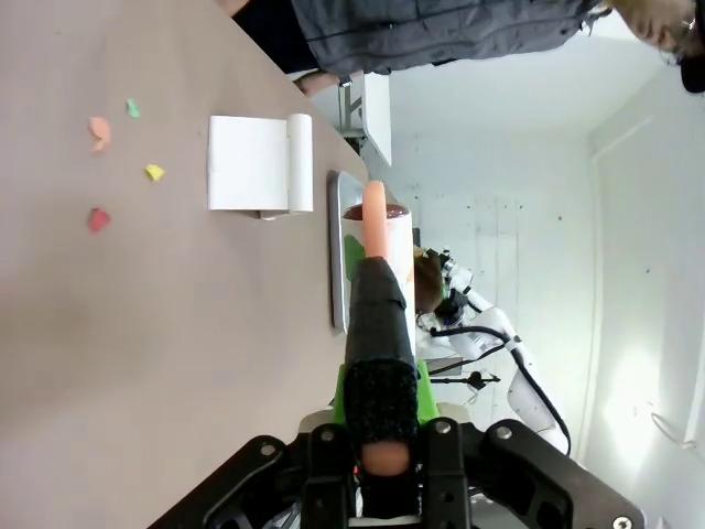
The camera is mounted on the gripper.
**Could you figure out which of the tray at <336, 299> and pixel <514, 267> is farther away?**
Pixel <514, 267>

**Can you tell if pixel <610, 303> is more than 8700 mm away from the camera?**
No

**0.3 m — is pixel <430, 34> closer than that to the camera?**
No

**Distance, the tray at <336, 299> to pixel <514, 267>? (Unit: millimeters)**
3818 mm

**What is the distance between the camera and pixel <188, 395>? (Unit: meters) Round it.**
0.35 m

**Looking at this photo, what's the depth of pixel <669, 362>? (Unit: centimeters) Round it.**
266 cm

